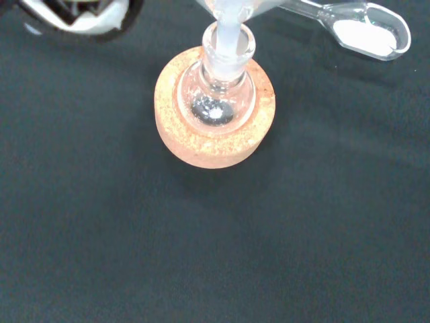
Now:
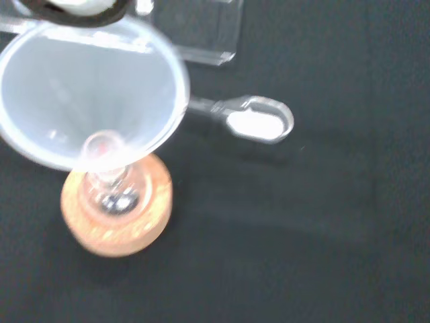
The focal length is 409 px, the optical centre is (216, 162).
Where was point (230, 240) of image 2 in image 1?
[330, 165]
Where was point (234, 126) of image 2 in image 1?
[340, 36]
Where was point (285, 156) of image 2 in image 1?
[394, 77]
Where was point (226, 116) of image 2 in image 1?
[332, 21]
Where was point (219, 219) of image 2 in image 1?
[318, 140]
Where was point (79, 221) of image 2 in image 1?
[176, 127]
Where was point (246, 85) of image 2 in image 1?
out of view
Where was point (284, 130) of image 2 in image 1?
[398, 46]
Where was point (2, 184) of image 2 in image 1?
[80, 76]
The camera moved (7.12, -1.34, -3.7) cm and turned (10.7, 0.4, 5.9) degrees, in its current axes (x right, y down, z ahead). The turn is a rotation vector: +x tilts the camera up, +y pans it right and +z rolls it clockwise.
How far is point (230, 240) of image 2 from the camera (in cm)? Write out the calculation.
In image 1: (330, 165)
Lens distortion: small
Corrected for the turn = (330, 165) rotated by (-10.7, -0.4, -5.9) degrees = (332, 230)
Disparity in x = 332 - 230 = 102 px
Pixels from centre = 332 - 216 = 116 px
Depth = (focal length * move right - pixels from centre * move ahead) / disparity = (409 * 7.12 - 116 * (-3.7)) / 102 = (2912.08 - (-429.2)) / 102 = 3341.28 / 102 = 32.8 cm
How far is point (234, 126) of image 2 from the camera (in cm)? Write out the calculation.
In image 1: (340, 36)
Lens distortion: small
Corrected for the turn = (340, 36) rotated by (-10.7, -0.4, -5.9) degrees = (323, 105)
Disparity in x = 323 - 234 = 89 px
Pixels from centre = 323 - 216 = 107 px
Depth = (focal length * move right - pixels from centre * move ahead) / disparity = (409 * 7.12 - 107 * (-3.7)) / 89 = (2912.08 - (-395.9)) / 89 = 3307.98 / 89 = 37.2 cm
